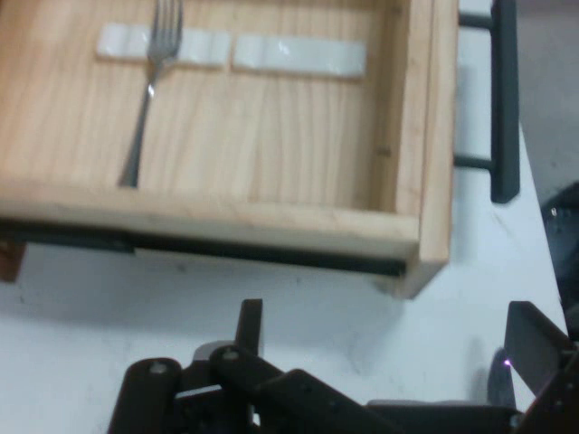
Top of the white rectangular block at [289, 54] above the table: 19 mm.
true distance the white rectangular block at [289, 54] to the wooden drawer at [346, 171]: 116 mm.
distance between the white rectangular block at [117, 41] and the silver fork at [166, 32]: 44 mm.
